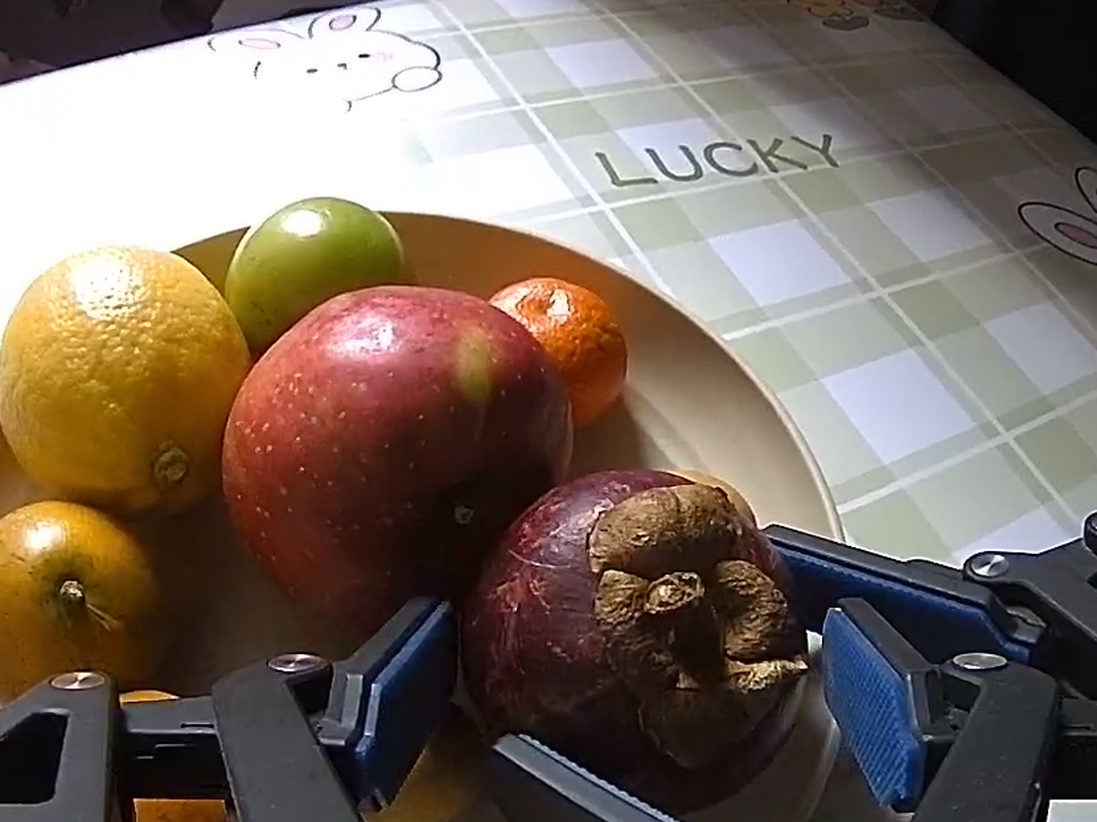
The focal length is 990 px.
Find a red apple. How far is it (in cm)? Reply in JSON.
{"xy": [393, 444], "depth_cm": 15.7}
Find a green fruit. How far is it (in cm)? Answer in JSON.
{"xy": [313, 266], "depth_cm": 20.4}
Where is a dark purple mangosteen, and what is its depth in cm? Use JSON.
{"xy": [565, 629], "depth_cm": 13.5}
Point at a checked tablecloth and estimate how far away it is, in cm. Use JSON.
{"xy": [921, 286], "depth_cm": 30.3}
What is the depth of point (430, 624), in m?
0.137
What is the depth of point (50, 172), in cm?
28.1
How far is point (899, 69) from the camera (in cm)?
40.6
